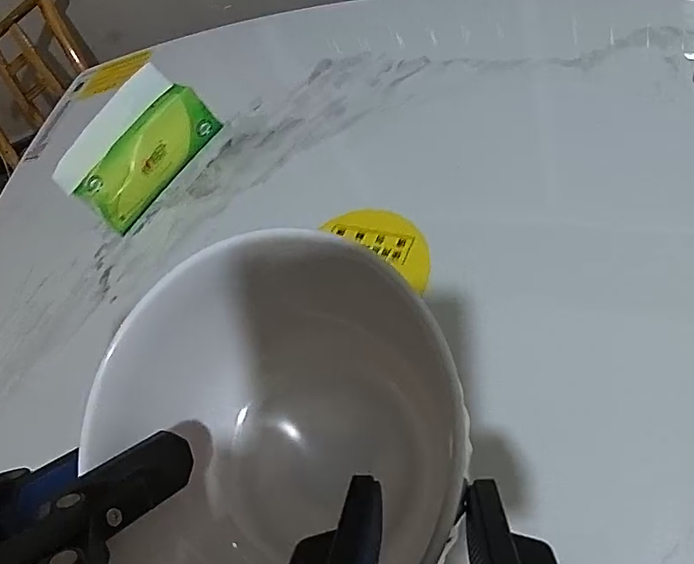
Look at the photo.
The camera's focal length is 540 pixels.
[INFO] nearest pick (the spot at pixel (401,406), the spot at pixel (255,95)): The spot at pixel (401,406)
[INFO] the spot at pixel (184,428) distance to camera: 17 cm
[INFO] the spot at pixel (272,3)/the spot at pixel (607,215) closer to camera: The spot at pixel (607,215)
[INFO] the spot at pixel (65,549) or the spot at pixel (364,258) farther away: The spot at pixel (364,258)
[INFO] point-to-point distance the spot at pixel (401,406)–the spot at pixel (272,3): 122 cm
